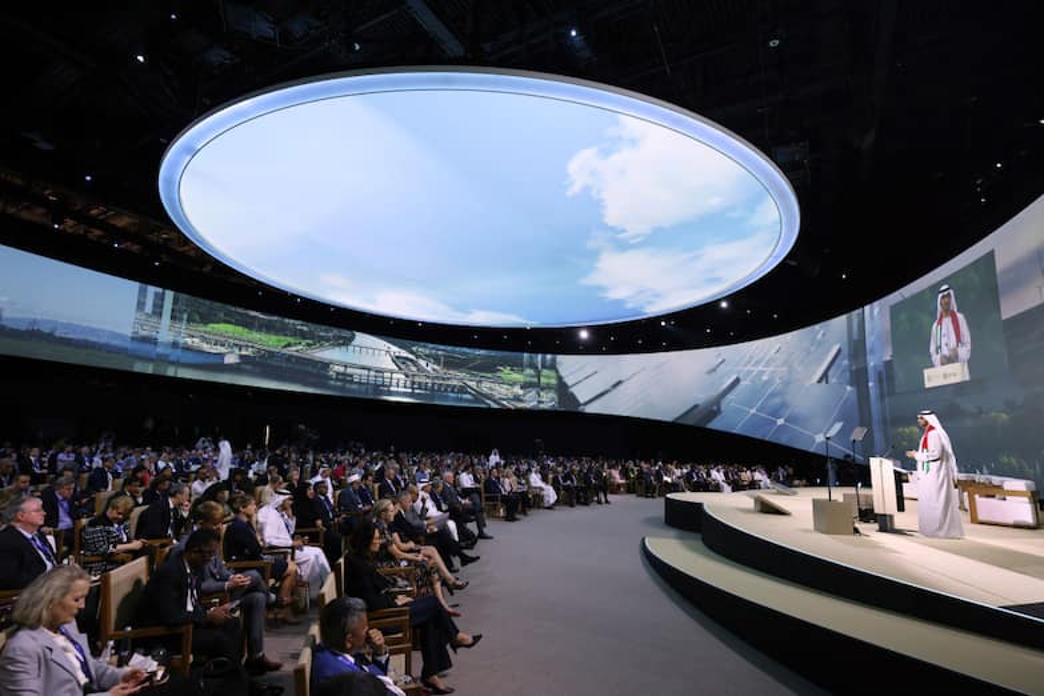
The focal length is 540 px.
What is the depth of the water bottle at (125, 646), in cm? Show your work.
Endpoints: (124, 627), (126, 665)
Real size ~ 21.2 cm
Size in the image = sqrt((126 - 124)**2 + (665 - 627)**2) = 38 px
Distance from the camera = focal length * real size / size in the image = 540 * 21.2 / 38 = 301.3 cm
